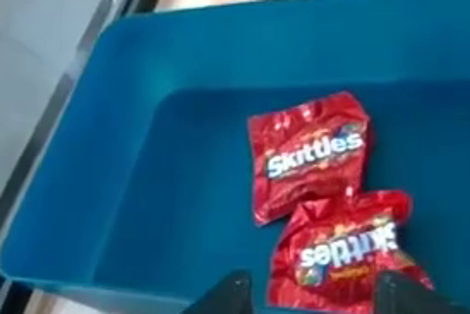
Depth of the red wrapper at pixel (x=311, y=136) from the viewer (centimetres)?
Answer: about 33cm
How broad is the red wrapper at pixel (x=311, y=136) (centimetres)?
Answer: about 7cm
